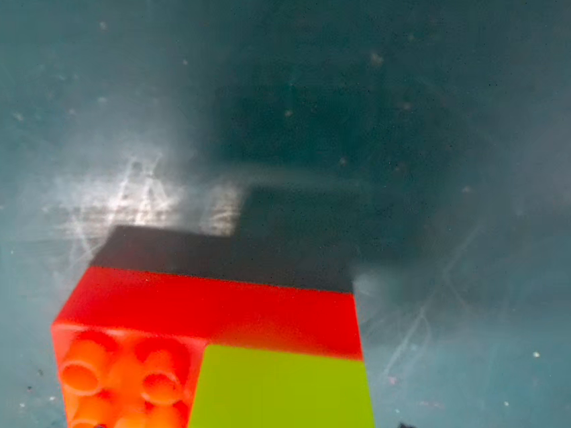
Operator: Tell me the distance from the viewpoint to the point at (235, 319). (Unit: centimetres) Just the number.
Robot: 9.7
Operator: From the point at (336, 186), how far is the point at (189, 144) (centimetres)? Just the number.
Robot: 3.2
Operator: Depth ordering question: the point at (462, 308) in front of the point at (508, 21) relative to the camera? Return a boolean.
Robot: false
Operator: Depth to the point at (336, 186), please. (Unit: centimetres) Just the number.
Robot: 9.8
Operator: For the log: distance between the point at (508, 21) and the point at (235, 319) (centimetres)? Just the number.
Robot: 7.4
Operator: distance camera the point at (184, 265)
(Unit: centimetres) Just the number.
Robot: 10.6
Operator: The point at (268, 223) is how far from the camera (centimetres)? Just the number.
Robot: 10.2
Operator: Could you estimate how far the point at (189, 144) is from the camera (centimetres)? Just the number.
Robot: 9.3
